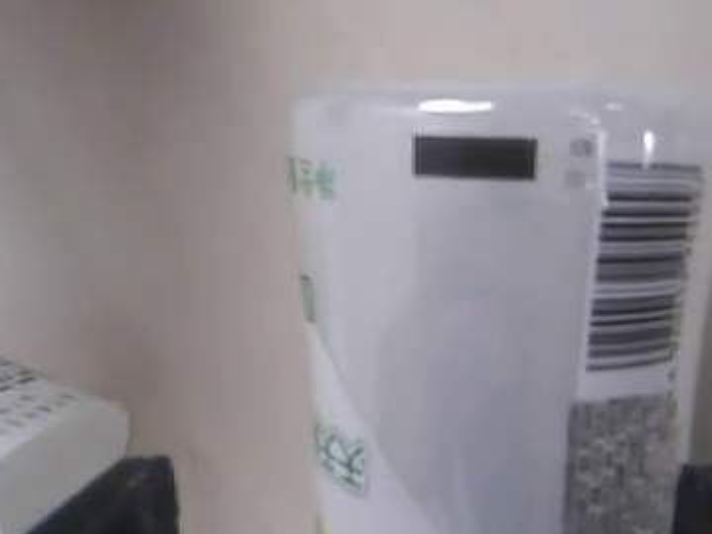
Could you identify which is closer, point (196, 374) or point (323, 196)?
point (323, 196)

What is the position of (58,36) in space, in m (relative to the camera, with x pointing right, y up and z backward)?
(-0.060, 0.046, -0.202)

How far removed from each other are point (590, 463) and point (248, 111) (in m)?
0.10

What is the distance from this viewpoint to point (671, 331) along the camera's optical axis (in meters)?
0.12

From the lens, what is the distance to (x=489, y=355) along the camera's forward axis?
0.383 ft

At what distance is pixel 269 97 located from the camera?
18.9cm

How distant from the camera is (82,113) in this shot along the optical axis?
203mm

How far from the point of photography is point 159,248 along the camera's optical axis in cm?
20.3

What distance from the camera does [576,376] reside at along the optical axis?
11.8 cm

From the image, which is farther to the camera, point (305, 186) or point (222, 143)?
point (222, 143)

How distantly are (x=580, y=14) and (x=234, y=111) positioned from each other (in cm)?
6.9

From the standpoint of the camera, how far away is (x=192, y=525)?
21.3 cm

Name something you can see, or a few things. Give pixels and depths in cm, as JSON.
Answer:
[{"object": "white-and-green bottle", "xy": [497, 438], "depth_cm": 11.9}]

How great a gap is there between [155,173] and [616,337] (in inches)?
4.44

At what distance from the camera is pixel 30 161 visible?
209 millimetres

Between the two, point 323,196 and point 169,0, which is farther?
point 169,0

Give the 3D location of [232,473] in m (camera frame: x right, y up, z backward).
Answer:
(-0.026, -0.044, -0.207)
